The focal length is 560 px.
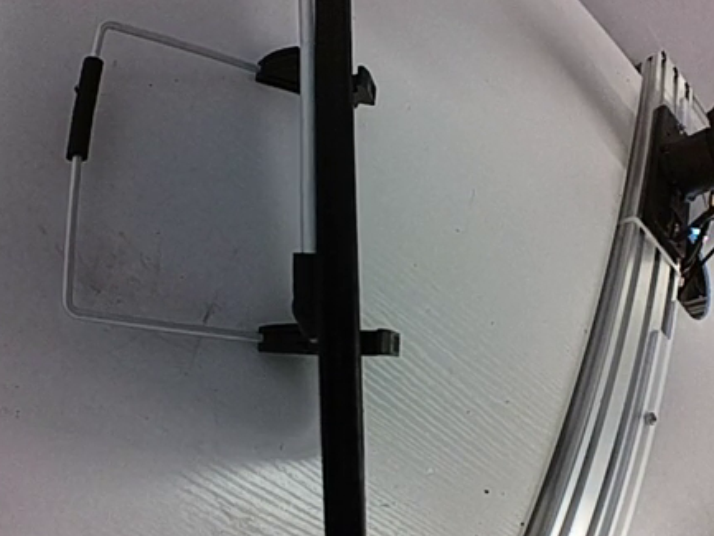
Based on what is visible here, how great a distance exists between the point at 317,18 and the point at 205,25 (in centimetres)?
25.9

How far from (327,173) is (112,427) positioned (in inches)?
7.88

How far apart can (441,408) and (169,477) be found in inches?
6.44

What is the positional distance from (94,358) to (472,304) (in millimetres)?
232

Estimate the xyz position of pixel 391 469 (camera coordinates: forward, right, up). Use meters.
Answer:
(0.297, 0.019, -0.111)

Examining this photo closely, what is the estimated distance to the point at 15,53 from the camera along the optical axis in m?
0.243

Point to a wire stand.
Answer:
[76, 221]

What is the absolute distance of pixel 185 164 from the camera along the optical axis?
28.1 cm

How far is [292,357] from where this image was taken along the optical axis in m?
0.284

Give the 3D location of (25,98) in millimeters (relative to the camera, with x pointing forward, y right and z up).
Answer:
(242, -167, 86)

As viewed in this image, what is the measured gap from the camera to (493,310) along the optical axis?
36.8 centimetres

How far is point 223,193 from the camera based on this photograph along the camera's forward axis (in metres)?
0.288

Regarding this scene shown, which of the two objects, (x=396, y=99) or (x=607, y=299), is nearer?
(x=396, y=99)

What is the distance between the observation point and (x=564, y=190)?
1.476 feet

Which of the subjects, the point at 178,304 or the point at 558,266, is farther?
the point at 558,266

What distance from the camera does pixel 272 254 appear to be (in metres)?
0.294

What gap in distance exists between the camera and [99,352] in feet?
0.770

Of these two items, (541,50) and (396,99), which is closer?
(396,99)
